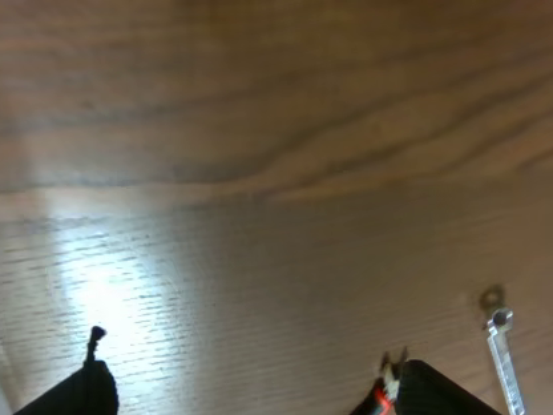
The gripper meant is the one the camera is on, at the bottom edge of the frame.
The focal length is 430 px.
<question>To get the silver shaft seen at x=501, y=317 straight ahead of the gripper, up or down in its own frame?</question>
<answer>You'd move down.</answer>
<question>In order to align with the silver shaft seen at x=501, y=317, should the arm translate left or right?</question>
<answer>Pretty sure it's right.</answer>
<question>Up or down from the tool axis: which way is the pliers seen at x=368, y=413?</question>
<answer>It's down in the gripper's frame.</answer>
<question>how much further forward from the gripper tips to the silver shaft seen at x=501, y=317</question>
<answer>169mm or so.</answer>
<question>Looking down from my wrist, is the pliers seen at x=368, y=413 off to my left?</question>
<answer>no</answer>
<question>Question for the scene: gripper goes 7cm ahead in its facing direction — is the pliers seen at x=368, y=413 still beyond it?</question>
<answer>yes</answer>
